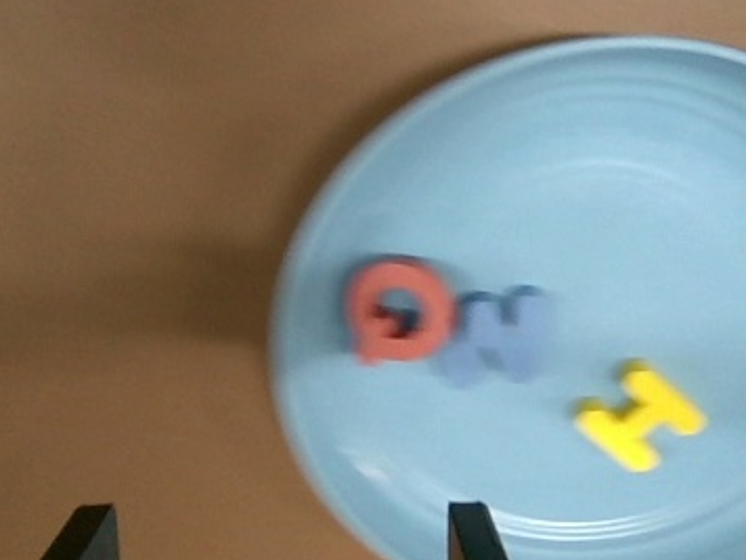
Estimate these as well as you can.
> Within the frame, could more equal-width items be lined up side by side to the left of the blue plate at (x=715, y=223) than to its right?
Yes.
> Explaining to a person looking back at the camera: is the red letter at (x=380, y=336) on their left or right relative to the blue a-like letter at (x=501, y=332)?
Right.
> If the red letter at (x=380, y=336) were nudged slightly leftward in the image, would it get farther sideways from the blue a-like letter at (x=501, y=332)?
Yes.
